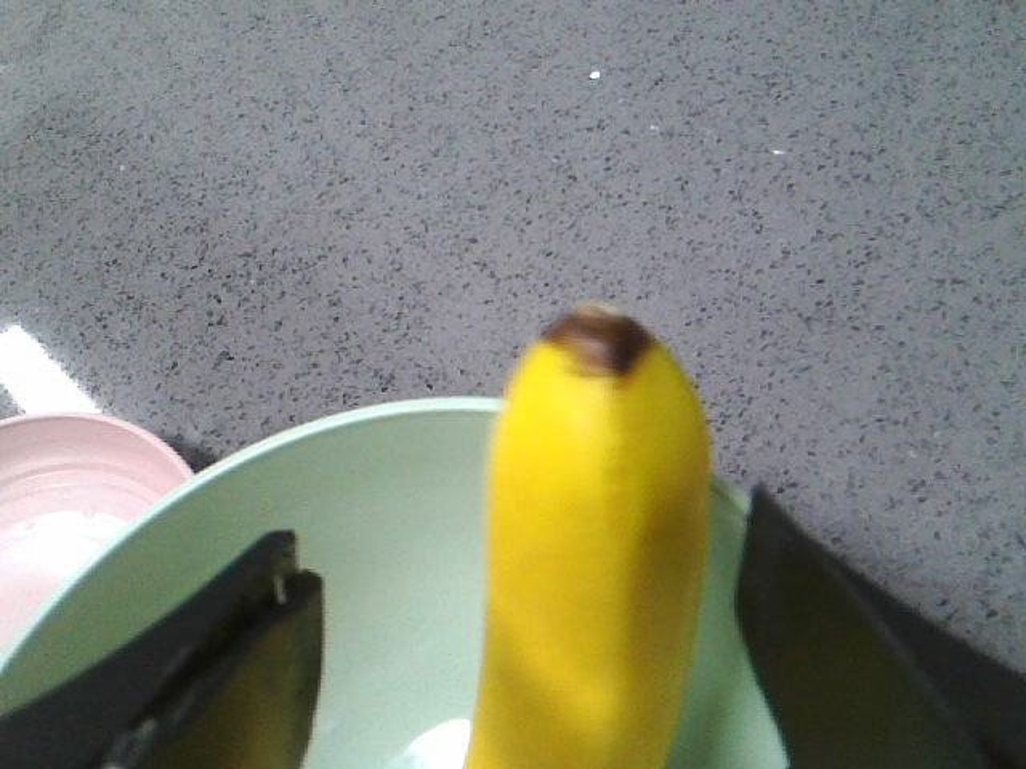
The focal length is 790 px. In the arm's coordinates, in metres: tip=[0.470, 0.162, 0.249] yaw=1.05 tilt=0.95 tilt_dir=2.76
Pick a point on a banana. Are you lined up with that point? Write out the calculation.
Banana: pixel (601, 547)
Where the gripper would land if lowered vertically: (529, 584)
Gap right in the image ≈ 0.012 m
Gap up in the image ≈ 0.003 m
Image right, in the arm's axes = (cos(yaw), sin(yaw)) = (cos(1.05), sin(1.05)) = (0.498, 0.867)
Image up, in the arm's axes = (-sin(yaw), cos(yaw)) = (-0.867, 0.498)
Move = gap right × image right + gap up × image up = 0.012 × (0.498, 0.867) + 0.003 × (-0.867, 0.498) = (0.003, 0.012) m
Goal = tip + move = (0.470, 0.162) + (0.003, 0.012) = (0.473, 0.174) m
Length of the move = √(0.003² + 0.012²) = 0.012 m
Lined up (within 0.02 m)? 0.012 < 0.02, so yes
